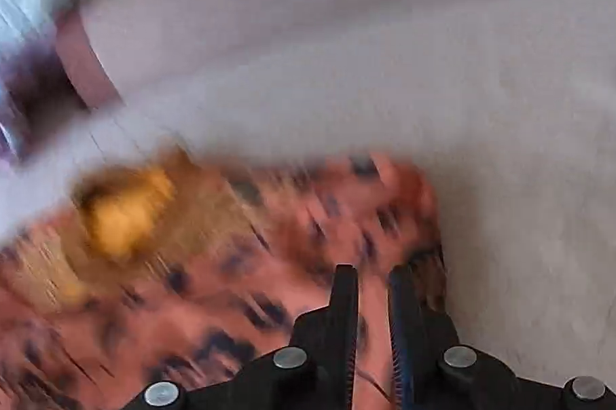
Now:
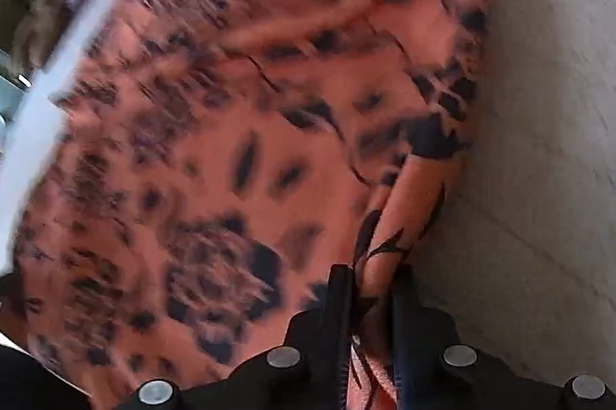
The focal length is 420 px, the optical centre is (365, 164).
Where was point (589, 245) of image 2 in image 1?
out of view
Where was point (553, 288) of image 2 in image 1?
out of view
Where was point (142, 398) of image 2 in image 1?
on the gripper
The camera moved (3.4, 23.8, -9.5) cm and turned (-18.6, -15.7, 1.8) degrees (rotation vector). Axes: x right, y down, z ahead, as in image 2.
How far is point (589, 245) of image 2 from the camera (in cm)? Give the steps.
In image 1: out of view, so can't triangulate
Depth by eye ≈ 12.4 cm
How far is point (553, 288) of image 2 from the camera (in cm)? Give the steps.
In image 1: out of view, so can't triangulate
Depth by eye ≈ 12.4 cm
